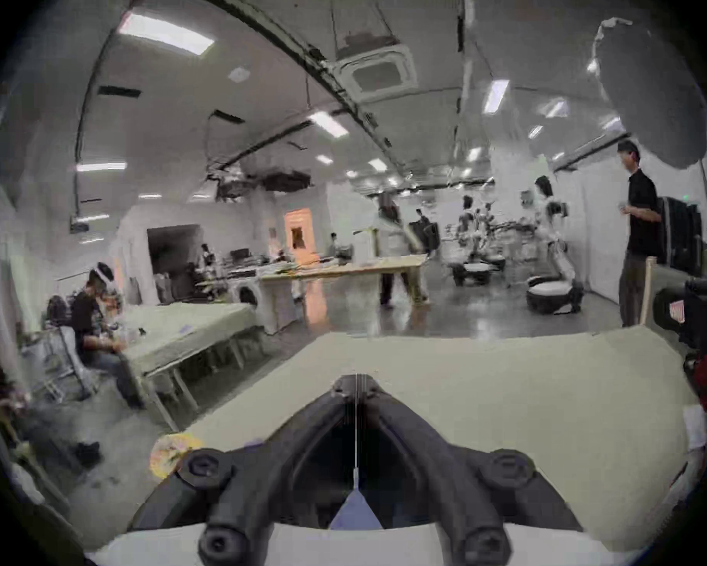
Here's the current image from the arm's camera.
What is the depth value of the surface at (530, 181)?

3.87 m from the camera.

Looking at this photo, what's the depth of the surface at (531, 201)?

3.98 m from the camera.

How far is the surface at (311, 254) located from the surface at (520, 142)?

Roughly 7.38 m.

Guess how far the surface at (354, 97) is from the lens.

It's about 2.56 m away.

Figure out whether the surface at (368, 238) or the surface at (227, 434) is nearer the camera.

It's the surface at (227, 434).

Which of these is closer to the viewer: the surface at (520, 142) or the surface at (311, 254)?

The surface at (520, 142) sits closer.

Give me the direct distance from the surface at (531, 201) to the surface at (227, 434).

Close to 6.43 m.

